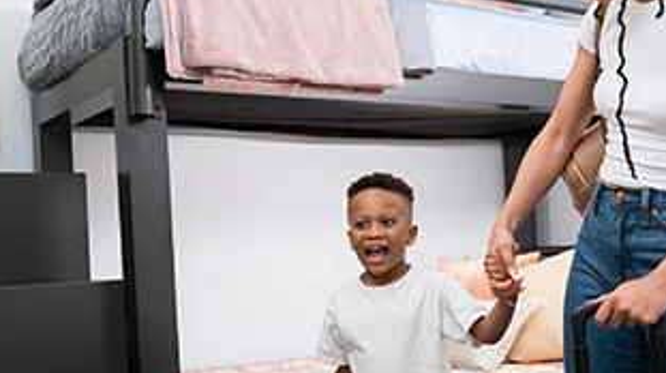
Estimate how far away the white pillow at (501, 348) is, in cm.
266.8
